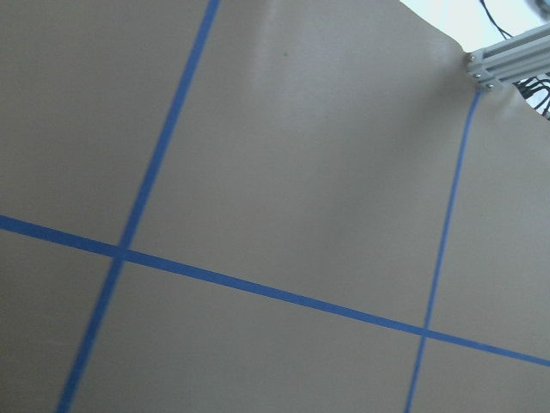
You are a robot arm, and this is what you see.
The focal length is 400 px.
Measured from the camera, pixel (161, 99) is 367 mm away.
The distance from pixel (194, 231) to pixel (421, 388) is 381 mm.
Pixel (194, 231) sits 381 mm from the camera.
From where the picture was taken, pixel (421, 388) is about 533 mm away.
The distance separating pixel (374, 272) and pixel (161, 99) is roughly 316 mm.
